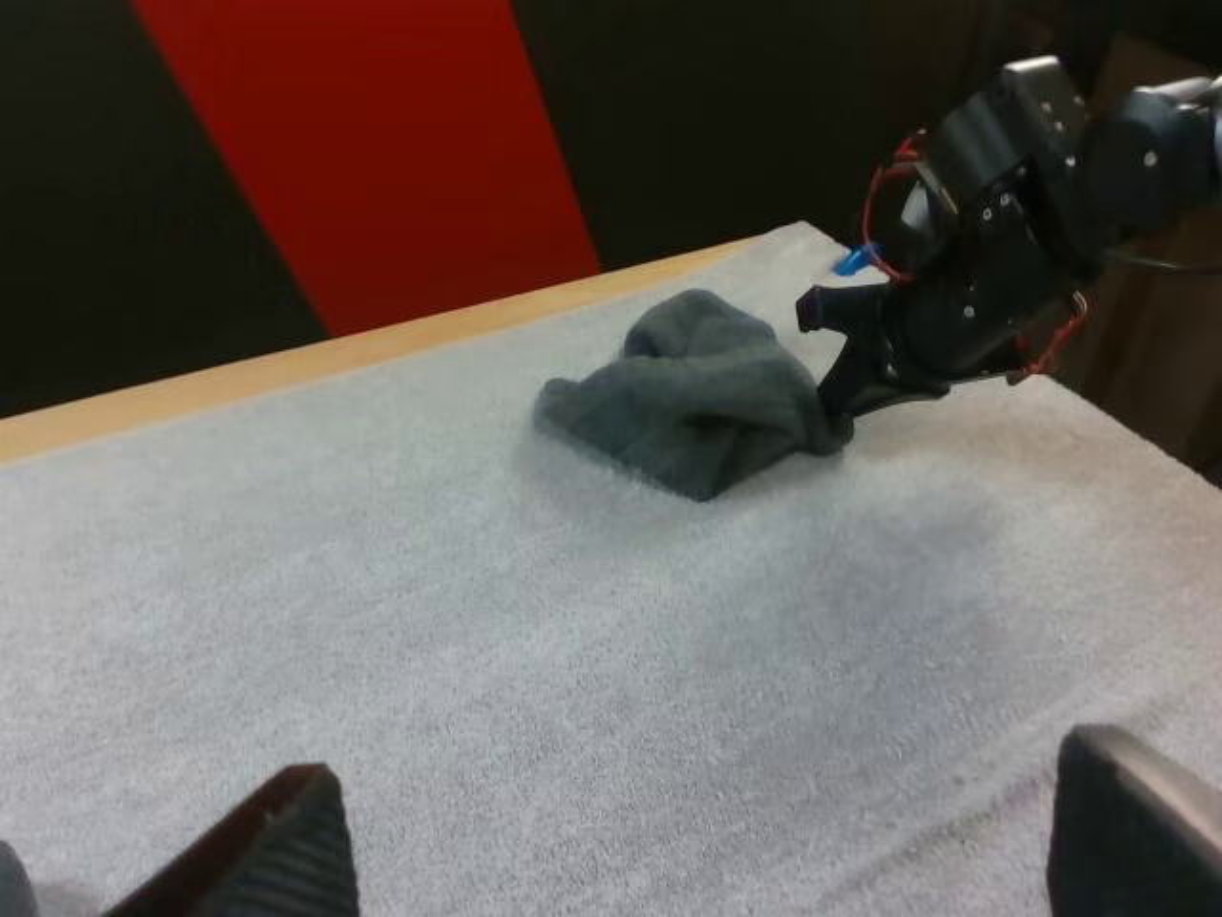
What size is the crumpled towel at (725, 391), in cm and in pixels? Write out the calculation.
Physical size ≈ 11.7 cm
Edges: (620, 467), (785, 350)
Size in the image = √((785 − 620)² + (467 − 350)²) = 202 px
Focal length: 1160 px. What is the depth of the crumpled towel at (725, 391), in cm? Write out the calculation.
Depth = focal length × physical size ÷ size in the image = 1160 × 11.7 ÷ 202 = 67.2 cm
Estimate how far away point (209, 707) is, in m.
0.501
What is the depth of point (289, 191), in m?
1.020
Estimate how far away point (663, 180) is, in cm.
124.8
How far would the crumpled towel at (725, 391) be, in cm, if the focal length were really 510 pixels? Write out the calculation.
Depth = focal length × physical size ÷ size in the image = 510 × 11.7 ÷ 202 = 29.5 cm
